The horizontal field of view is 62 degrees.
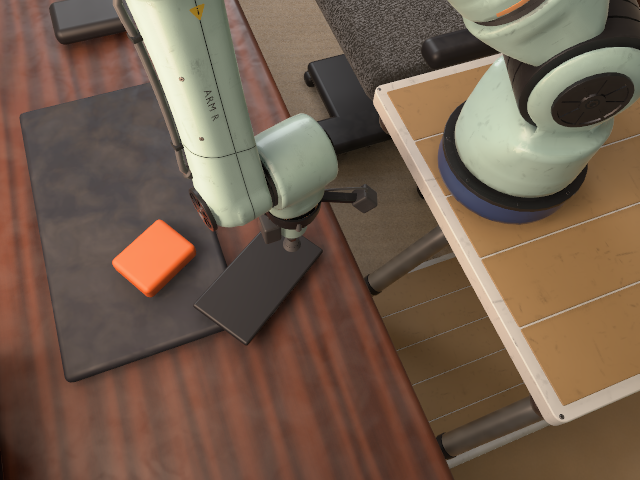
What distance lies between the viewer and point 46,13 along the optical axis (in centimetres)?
107.9

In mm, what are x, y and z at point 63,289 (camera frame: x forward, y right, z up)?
(795, -380, -73)

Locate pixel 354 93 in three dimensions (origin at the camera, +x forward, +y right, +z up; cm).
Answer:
(186.1, 12.0, 50.8)

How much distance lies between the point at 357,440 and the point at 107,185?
55.9 centimetres

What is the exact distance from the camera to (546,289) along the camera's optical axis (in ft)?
1.978

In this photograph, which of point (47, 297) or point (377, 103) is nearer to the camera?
point (377, 103)

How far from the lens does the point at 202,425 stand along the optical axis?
0.738 meters

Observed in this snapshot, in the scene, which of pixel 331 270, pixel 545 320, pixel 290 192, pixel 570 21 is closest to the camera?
pixel 570 21

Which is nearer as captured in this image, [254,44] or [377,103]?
[377,103]

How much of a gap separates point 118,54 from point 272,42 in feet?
3.724

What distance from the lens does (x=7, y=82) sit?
0.994 m

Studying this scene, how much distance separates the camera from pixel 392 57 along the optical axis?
130.3 cm

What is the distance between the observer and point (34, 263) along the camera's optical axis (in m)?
0.835

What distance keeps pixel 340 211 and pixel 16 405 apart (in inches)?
45.92

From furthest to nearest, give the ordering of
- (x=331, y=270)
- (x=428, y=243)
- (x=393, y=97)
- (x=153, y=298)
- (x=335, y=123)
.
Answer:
1. (x=335, y=123)
2. (x=428, y=243)
3. (x=331, y=270)
4. (x=153, y=298)
5. (x=393, y=97)

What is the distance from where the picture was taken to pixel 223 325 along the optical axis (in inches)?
30.18

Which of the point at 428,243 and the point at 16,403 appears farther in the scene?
the point at 428,243

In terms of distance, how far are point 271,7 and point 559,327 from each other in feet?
6.380

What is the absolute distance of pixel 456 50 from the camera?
3.720ft

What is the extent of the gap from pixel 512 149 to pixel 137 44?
1.211ft

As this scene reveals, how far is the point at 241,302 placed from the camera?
0.788 meters

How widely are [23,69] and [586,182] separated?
0.986m

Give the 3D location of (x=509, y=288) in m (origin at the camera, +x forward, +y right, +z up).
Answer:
(0.601, 0.212, -0.054)
